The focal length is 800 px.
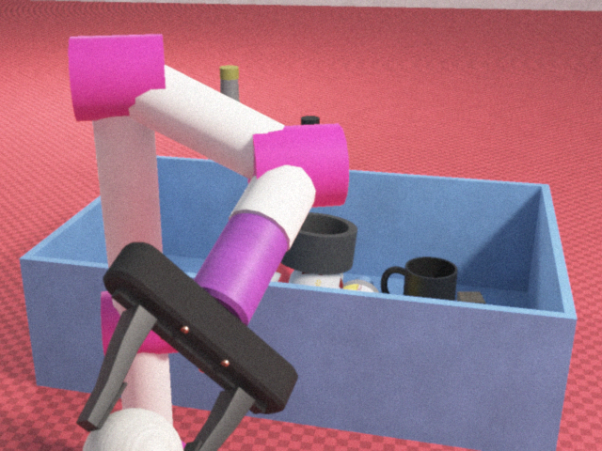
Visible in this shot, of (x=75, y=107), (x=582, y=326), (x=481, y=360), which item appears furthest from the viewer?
(x=582, y=326)

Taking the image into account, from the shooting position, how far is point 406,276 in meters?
1.066

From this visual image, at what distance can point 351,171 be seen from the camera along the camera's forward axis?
1.194 metres

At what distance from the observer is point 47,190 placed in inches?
63.04

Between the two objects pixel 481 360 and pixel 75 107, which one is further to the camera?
pixel 481 360

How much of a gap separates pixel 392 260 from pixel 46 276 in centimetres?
54.1

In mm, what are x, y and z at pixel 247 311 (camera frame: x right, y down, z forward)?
(-34, 54, 506)

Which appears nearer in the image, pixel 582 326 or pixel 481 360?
pixel 481 360

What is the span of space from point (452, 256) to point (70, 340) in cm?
57.7

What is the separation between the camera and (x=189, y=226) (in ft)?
4.209

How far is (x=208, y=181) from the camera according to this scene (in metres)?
1.246

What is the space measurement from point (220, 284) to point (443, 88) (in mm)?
2070

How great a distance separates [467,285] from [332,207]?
0.770 ft

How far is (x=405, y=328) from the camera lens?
0.829m

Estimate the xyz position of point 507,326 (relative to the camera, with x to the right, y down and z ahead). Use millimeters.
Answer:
(205, 100, 804)

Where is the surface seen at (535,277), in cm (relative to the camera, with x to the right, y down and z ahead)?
(32.0, 7.1, 110.6)

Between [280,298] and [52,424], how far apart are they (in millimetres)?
302

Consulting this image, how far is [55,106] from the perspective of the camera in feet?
7.326

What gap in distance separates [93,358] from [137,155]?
0.401 m

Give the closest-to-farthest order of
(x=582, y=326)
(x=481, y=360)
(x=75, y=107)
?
(x=75, y=107)
(x=481, y=360)
(x=582, y=326)

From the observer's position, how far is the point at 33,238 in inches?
54.22

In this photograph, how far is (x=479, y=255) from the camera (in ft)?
3.929
